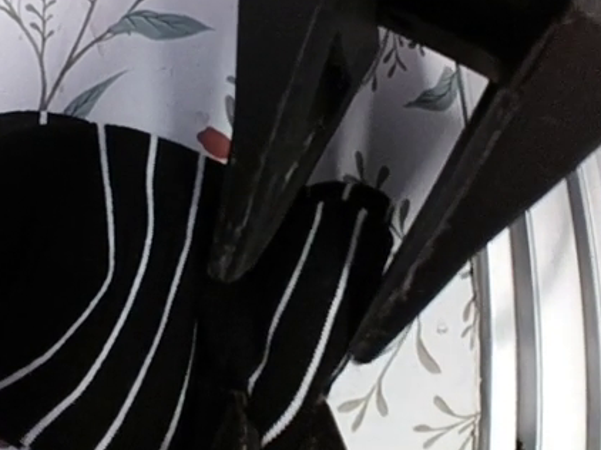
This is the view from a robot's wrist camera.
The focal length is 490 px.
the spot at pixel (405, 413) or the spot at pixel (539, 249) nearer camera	the spot at pixel (405, 413)
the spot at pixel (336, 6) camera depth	74 millimeters
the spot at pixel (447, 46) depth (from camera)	111 millimeters
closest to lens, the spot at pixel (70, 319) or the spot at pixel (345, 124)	the spot at pixel (70, 319)
